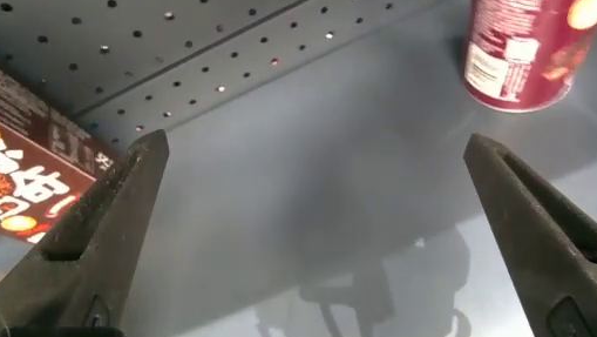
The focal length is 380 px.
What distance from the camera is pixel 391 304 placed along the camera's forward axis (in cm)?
21.8

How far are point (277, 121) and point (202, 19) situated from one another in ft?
0.287

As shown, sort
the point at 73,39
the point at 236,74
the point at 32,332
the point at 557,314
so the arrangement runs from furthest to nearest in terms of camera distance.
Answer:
the point at 236,74 → the point at 73,39 → the point at 557,314 → the point at 32,332

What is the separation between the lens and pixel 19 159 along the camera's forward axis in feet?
0.707

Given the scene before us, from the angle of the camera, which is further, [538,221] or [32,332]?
[538,221]

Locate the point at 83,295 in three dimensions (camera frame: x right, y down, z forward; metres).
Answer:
(-0.041, 0.024, 0.074)

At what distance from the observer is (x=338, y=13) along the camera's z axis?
0.281 metres

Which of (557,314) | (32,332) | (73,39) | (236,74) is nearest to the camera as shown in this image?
(32,332)

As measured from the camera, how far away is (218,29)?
0.851ft

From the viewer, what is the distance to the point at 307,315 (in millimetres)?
225

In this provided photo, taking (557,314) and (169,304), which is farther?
(169,304)

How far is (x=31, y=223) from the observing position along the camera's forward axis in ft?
0.867

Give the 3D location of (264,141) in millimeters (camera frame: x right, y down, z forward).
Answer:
(-25, -20, 286)

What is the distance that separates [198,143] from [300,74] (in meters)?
0.096

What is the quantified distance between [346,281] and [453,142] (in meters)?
0.111

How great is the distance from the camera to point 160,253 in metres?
0.264

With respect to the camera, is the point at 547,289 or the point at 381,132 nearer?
the point at 547,289

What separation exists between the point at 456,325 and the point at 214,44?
226mm

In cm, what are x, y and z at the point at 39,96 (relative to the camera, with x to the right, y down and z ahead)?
(-17.0, -4.7, 24.8)

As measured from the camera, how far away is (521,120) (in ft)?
0.818

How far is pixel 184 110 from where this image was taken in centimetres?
30.3

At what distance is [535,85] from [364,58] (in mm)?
118

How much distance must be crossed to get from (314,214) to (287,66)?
0.402ft
